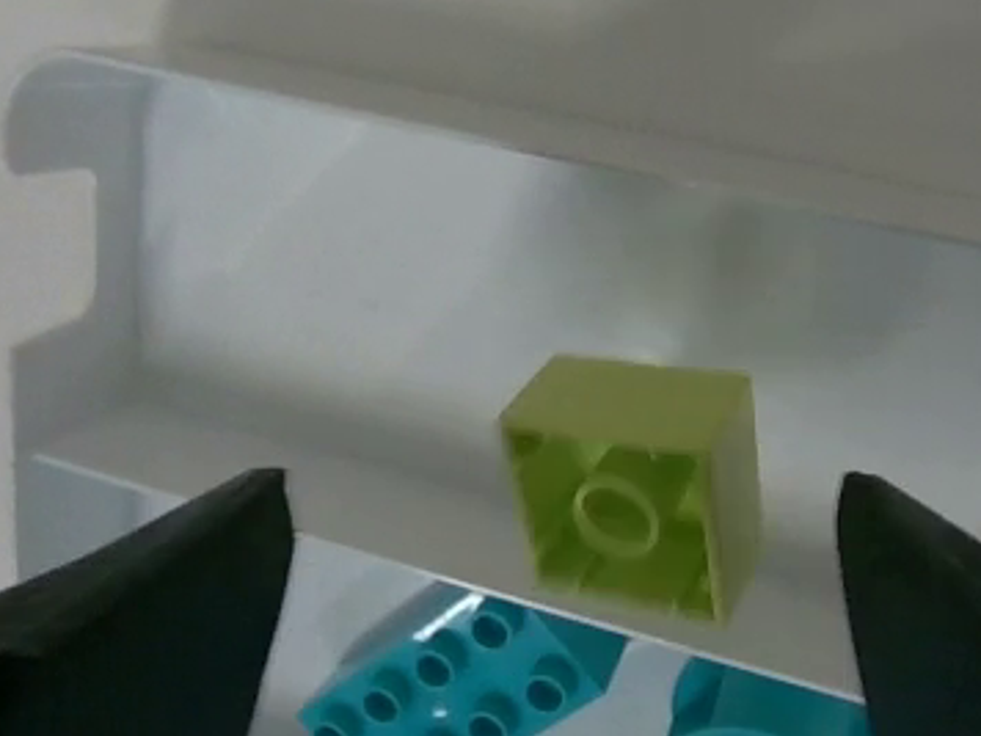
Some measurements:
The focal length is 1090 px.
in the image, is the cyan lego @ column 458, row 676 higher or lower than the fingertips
lower
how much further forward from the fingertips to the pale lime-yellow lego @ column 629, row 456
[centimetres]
0.6 cm
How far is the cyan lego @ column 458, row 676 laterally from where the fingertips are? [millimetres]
22 mm left
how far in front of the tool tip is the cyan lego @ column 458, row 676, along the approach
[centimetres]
0.7 cm
